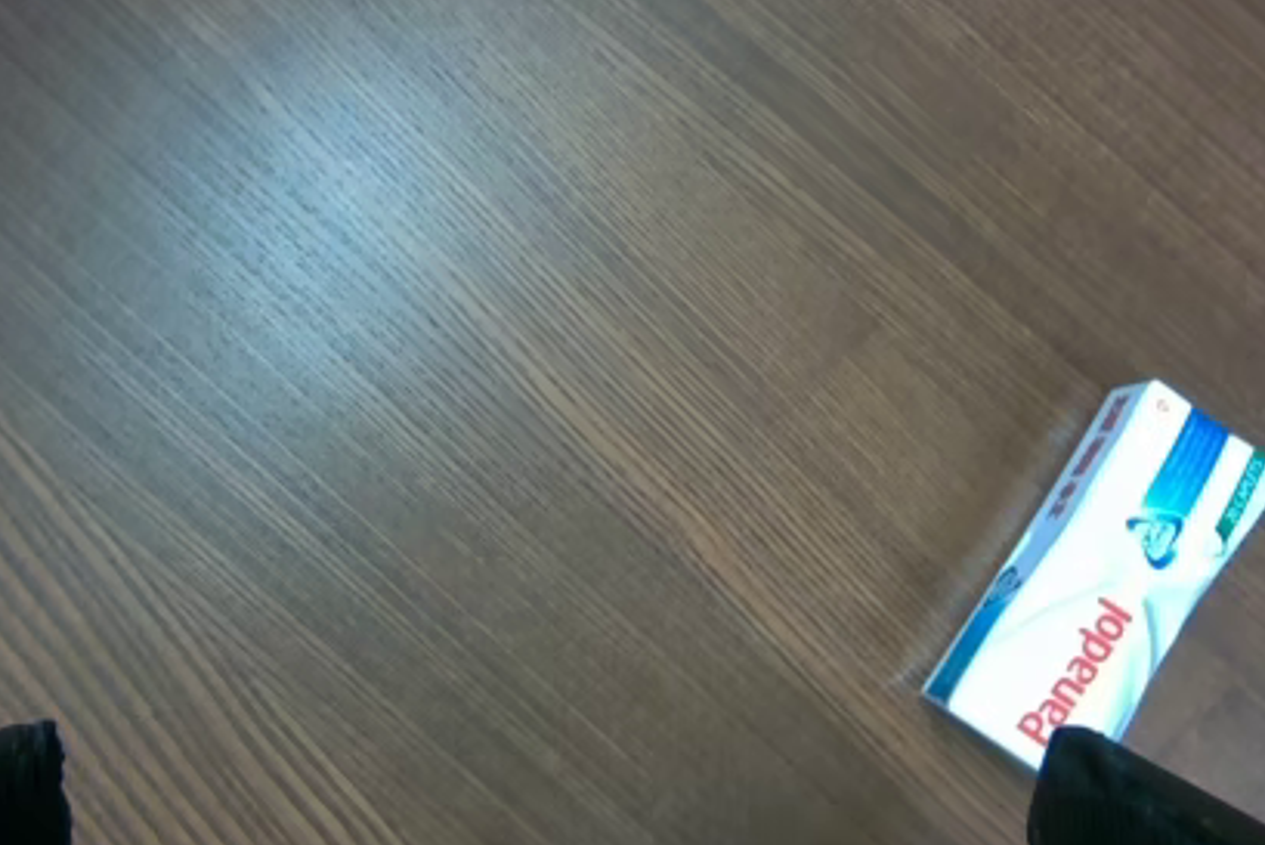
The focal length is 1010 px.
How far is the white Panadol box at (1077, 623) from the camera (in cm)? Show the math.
Physical size ≈ 11.8 cm
Endpoints: (1000, 745), (1208, 420)
Size in pixels = √((1208 - 1000)² + (745 - 420)²) = 386 px
Depth = focal length · physical size / size in pixels = 1010 · 11.8 / 386 = 30.9 cm
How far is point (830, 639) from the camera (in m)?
0.318
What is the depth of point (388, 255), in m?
0.323
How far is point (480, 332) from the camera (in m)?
0.322
